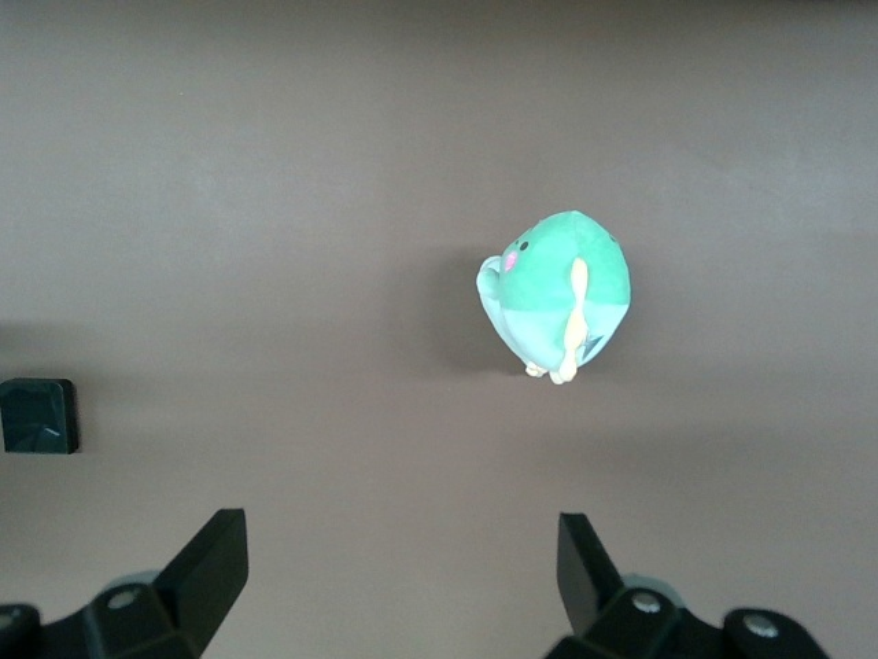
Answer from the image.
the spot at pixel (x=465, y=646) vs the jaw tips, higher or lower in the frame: lower
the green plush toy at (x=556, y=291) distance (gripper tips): 261 millimeters
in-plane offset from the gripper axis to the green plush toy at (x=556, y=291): 97 millimeters to the right; 62 millimeters up
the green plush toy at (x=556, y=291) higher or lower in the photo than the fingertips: higher
